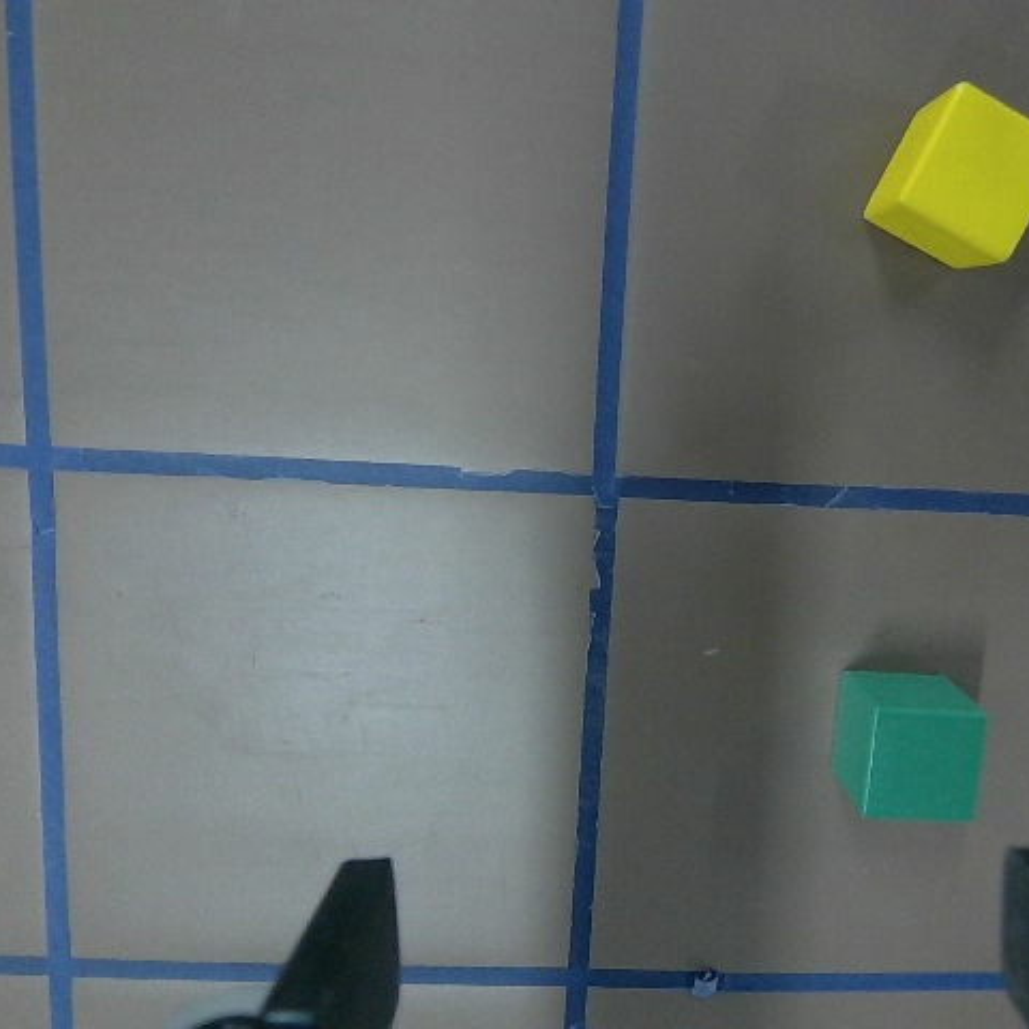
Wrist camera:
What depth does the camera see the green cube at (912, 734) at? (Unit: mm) 412 mm.
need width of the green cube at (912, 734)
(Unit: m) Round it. 0.06 m.
